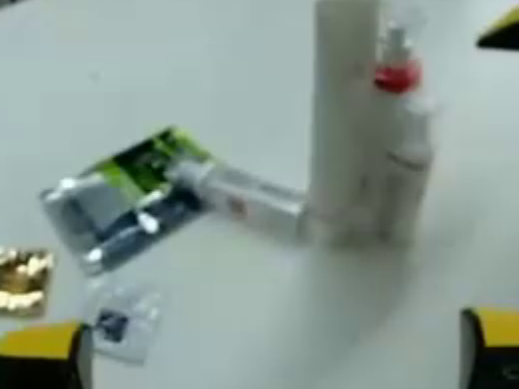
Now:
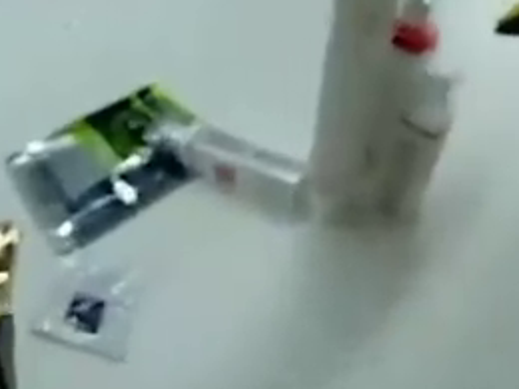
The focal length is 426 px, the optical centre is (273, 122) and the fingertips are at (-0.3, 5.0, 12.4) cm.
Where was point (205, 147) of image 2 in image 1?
[217, 183]
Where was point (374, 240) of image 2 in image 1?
[371, 261]
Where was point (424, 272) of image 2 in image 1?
[418, 289]
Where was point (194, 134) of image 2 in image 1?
[208, 171]
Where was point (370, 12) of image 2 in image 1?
[351, 61]
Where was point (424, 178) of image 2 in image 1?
[414, 205]
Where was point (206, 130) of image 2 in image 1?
[219, 168]
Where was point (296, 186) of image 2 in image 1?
[298, 215]
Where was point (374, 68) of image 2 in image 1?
[359, 110]
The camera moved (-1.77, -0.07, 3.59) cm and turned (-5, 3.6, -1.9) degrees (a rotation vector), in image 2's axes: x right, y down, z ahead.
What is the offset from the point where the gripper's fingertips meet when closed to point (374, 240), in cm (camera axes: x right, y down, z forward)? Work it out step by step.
Match in image 1: (371, 261)
Lens distortion: small
Without the rotation = (371, 261) rotated by (5, -3.6, 1.9) degrees = (337, 222)
Disparity in x = 337 - 374 = -37 px
Pixels from centre = 337 - 273 = 64 px
Depth = (focal length * move right - pixels from centre * move ahead) / disparity = (426 * (-1.77) - 64 * 3.59) / (-37) = (-754.02 - 229.76) / (-37) = -983.78 / (-37) = 26.6 cm
Right of the camera: about 6.6 cm
Down from the camera: about 7.7 cm
From the fingertips = (right, down, depth) - fingertips = (6.6, 7.7, 26.6) - (-0.3, 5.0, 12.4) = (6.9, 2.7, 14.2) cm
Would the fingertips close on that exact spot? no
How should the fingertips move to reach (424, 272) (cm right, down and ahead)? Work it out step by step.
Match in image 1: (418, 289)
Lens distortion: large, but it mostly cancels out here
Without the rotation = (418, 289) rotated by (5, -3.6, 1.9) degrees = (380, 249)
Disparity in x = 380 - 424 = -44 px
Pixels from centre = 380 - 273 = 107 px
Depth = (focal length * move right - pixels from centre * move ahead) / disparity = (426 * (-1.77) - 107 * 3.59) / (-44) = (-754.02 - 384.13) / (-44) = -1138.15 / (-44) = 25.9 cm
Right of the camera: about 10.1 cm
Down from the camera: about 10.0 cm
From the fingertips = (right, down, depth) - fingertips = (10.1, 10.0, 25.9) - (-0.3, 5.0, 12.4) = (10.4, 5.0, 13.5) cm
Would the fingertips close on that exact spot? no
